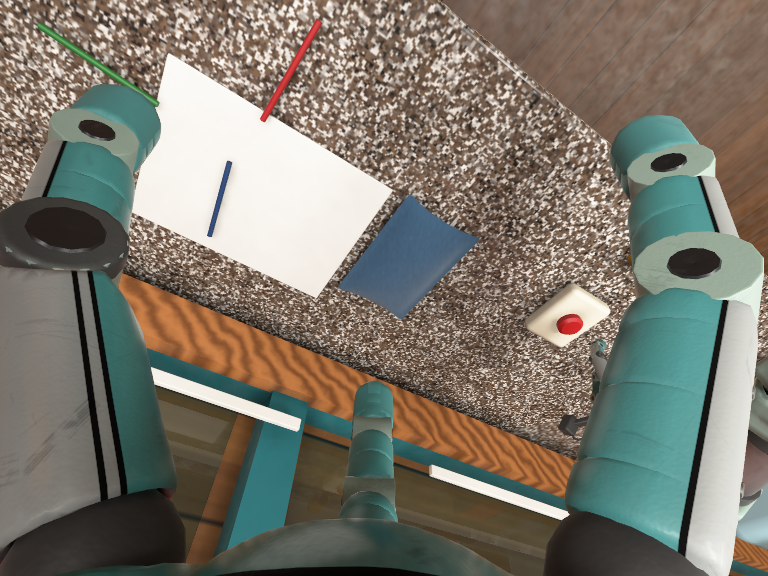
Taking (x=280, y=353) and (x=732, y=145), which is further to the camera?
(x=732, y=145)

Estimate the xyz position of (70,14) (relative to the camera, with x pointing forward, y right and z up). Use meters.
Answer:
(0.455, -0.367, 0.320)

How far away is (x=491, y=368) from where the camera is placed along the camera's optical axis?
2.782ft

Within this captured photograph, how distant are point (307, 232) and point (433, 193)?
211 millimetres

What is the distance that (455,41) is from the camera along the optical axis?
0.46 metres

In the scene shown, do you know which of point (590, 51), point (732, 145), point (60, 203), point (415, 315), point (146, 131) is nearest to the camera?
point (60, 203)

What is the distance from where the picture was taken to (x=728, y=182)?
1529mm

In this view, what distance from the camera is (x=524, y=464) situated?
0.91 metres

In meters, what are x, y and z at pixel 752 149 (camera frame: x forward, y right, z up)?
(1.445, 1.370, 0.515)

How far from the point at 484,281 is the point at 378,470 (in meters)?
0.59

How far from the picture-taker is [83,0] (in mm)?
446

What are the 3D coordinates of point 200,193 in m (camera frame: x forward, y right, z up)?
(0.593, -0.280, 0.144)

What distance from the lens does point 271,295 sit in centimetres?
72.8

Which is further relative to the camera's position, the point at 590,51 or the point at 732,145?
the point at 732,145

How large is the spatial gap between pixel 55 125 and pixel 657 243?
122 millimetres

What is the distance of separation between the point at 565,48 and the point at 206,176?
124.7 centimetres

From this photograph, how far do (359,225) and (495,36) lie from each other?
1015 mm

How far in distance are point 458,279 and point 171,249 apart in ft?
1.64

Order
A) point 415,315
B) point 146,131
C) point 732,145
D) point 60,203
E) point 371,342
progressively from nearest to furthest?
point 60,203 < point 146,131 < point 415,315 < point 371,342 < point 732,145

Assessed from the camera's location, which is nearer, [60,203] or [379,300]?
[60,203]

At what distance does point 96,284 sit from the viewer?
0.06 metres

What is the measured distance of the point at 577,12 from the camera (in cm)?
119.4

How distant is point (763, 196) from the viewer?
1562 millimetres
